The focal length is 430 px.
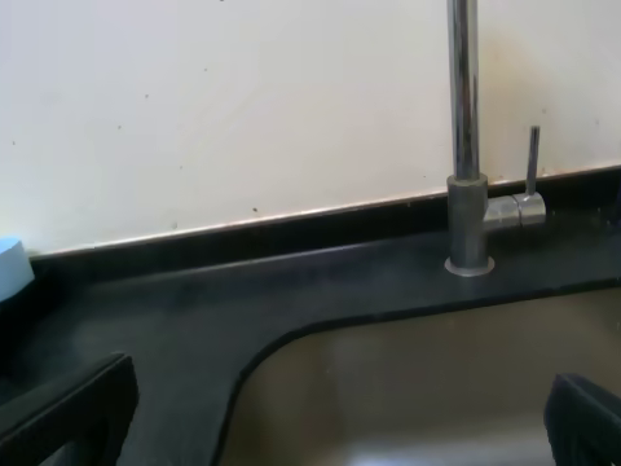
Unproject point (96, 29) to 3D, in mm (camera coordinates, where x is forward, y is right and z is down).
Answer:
(441, -214, -205)

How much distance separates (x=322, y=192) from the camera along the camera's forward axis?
49.6cm

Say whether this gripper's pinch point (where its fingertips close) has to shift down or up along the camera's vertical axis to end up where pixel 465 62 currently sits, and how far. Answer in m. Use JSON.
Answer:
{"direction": "up", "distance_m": 0.173}

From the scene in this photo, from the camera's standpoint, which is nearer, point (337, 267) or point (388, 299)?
point (388, 299)

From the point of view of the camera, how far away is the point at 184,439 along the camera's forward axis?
304 mm

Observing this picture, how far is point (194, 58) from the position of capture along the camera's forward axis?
44.6 centimetres

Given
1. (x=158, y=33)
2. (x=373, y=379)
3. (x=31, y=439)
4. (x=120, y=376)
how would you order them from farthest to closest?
(x=158, y=33) → (x=373, y=379) → (x=120, y=376) → (x=31, y=439)

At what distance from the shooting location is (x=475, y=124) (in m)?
0.359

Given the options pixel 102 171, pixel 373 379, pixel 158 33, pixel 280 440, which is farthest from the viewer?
pixel 102 171

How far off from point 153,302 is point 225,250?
0.323ft

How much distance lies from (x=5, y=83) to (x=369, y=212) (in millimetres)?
409

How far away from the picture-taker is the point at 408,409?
41.4 centimetres

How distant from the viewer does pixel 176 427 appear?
1.035ft

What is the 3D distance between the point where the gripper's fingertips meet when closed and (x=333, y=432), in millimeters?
344

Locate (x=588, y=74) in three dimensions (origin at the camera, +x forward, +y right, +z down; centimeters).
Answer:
(42.9, 29.5, -16.9)

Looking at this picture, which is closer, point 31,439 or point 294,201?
point 31,439

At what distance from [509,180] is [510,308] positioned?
17.3 cm

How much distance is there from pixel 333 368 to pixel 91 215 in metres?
0.342

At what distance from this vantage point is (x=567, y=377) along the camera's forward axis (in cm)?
8.9

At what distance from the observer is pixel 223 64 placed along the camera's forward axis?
1.465 feet

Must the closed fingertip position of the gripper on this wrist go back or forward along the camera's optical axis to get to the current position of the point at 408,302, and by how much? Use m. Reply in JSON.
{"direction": "forward", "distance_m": 0.292}

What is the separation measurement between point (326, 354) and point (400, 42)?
1.042ft

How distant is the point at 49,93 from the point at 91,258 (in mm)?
189

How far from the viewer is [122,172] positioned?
0.498m

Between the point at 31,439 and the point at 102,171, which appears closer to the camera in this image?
the point at 31,439

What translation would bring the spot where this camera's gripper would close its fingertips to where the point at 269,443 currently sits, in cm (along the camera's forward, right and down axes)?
(26.2, -4.1, 14.2)

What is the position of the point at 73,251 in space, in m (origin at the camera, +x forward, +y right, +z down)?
(0.536, -0.288, 0.023)
